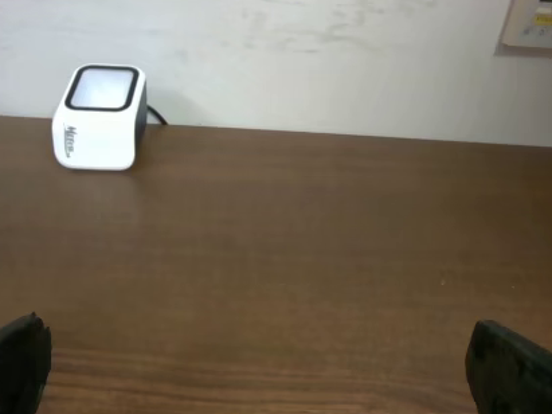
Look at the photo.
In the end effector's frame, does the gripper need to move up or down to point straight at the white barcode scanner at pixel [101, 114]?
down
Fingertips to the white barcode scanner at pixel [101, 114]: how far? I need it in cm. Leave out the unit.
43.2
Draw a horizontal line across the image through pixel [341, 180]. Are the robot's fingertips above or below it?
below
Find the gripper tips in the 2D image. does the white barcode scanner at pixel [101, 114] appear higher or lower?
higher
